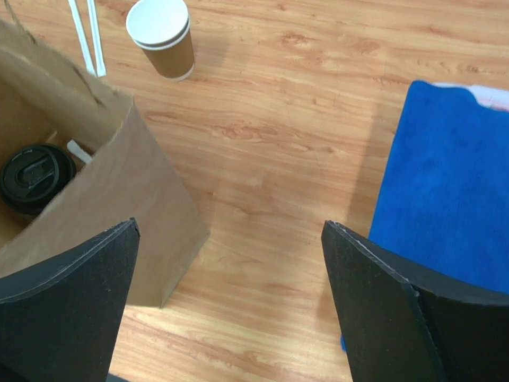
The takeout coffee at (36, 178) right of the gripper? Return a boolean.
false
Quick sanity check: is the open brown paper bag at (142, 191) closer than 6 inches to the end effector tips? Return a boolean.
true
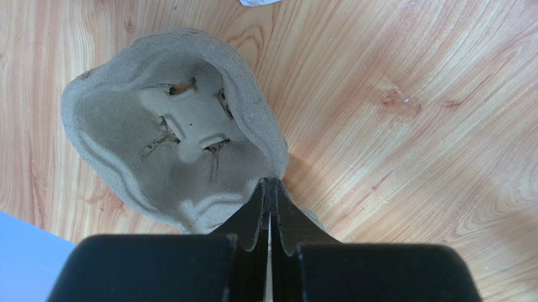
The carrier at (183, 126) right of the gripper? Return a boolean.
false
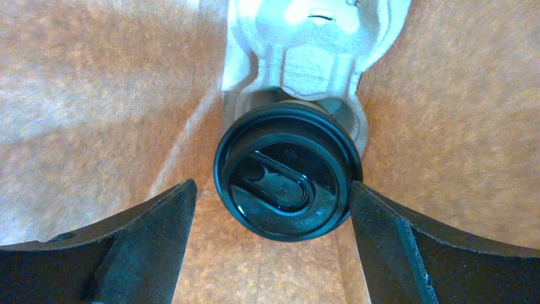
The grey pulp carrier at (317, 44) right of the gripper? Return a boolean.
true
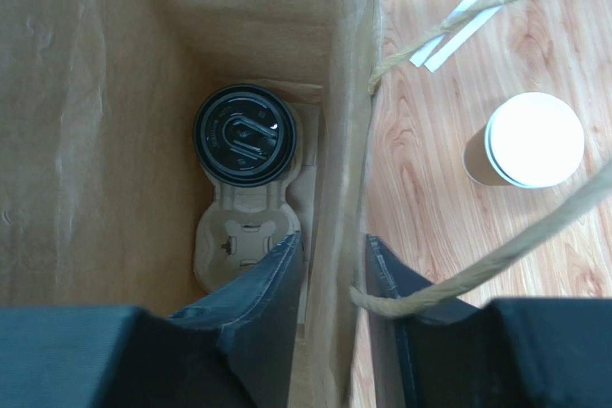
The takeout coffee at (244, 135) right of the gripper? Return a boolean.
false
